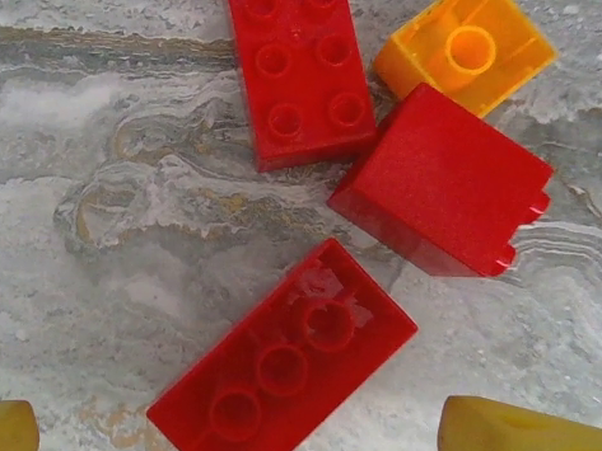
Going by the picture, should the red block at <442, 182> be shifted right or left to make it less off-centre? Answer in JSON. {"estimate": "left"}
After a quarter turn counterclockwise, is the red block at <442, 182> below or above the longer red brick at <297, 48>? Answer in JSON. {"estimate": "above"}
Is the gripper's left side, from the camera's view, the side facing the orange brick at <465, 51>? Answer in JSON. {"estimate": "no"}
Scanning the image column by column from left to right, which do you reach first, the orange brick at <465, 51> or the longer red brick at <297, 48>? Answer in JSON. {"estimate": "the longer red brick"}
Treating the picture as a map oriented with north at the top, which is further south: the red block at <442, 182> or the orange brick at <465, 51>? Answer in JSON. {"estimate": "the red block"}
